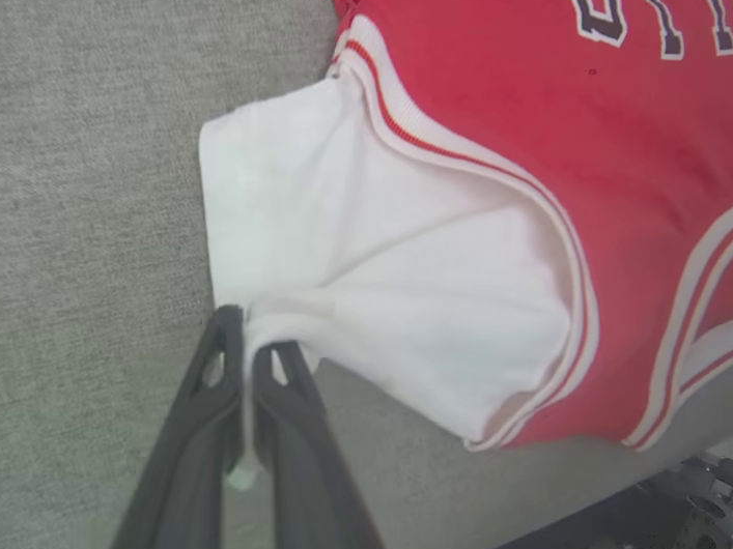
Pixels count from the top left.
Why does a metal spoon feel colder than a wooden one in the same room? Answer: Metal conducts heat away from your hand faster than wood does.
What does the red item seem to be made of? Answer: It seems to be made of fabric.
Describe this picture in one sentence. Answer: A dark two-fingered gripper holds part of a white piece of fabric next to a red garment with white and red striped trim, all on a grey surface.
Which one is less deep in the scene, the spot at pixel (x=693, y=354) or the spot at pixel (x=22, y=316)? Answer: the spot at pixel (x=22, y=316)
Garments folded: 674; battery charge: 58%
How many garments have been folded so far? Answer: 674 garments have been folded so far.
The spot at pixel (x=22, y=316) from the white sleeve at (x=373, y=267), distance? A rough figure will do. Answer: 10 centimeters
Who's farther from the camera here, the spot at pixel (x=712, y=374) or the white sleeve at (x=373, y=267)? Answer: the spot at pixel (x=712, y=374)
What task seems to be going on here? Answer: The gripper seems to be handling clothing, perhaps to fold it or straighten it out.
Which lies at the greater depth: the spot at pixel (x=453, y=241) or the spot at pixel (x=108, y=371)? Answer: the spot at pixel (x=453, y=241)
